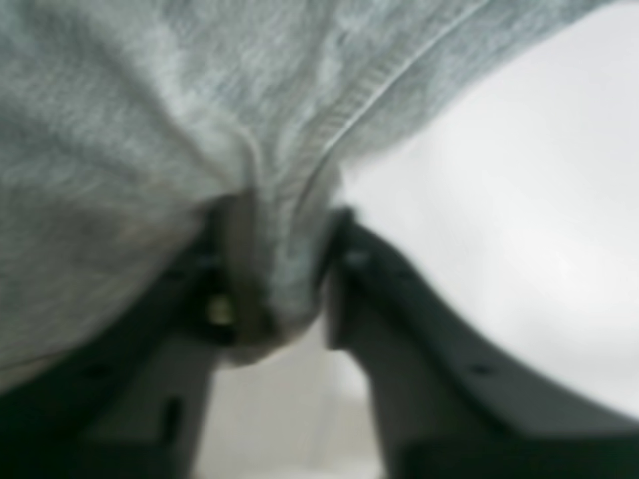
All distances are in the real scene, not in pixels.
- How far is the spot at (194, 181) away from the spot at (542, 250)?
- ~13.9 centimetres
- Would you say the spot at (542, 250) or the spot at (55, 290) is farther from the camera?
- The spot at (542, 250)
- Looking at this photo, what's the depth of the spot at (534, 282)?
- ~15.7 centimetres
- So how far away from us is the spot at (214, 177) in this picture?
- ~11.2 centimetres
